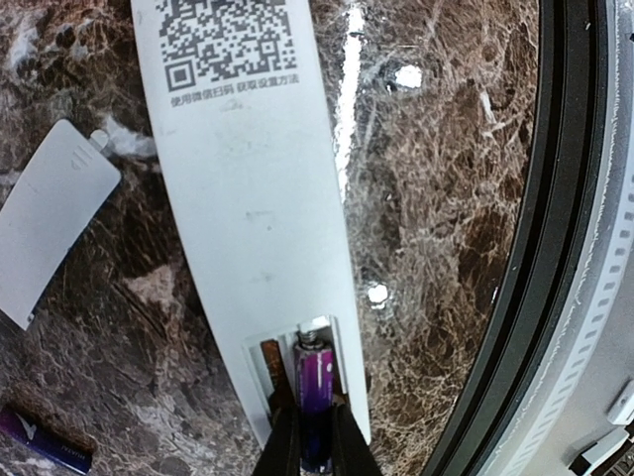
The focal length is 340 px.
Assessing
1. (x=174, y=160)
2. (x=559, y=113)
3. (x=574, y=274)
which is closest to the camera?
(x=174, y=160)

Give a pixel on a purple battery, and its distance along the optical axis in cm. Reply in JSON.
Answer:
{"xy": [315, 382], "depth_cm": 8.2}

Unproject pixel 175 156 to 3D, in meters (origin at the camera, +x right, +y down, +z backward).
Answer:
(-0.025, -0.016, -0.060)

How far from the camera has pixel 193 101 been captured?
58 millimetres

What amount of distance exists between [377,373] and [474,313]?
45 millimetres

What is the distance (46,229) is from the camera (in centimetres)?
7.2

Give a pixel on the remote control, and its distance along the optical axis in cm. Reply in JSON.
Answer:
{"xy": [248, 198], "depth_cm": 6.6}

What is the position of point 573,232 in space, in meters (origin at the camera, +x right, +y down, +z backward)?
(0.125, -0.003, -0.128)

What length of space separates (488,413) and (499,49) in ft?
0.567

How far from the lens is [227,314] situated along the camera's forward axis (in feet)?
0.239

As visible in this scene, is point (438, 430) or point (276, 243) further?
point (438, 430)

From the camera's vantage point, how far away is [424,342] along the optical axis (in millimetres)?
119

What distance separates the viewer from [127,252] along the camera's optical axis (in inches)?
3.27

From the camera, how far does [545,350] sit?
0.479 ft

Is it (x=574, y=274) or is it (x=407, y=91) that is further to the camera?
(x=574, y=274)

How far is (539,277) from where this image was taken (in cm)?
12.7

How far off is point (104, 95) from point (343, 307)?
8.0cm

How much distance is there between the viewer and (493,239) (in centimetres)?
11.3

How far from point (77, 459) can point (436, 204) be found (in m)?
0.162
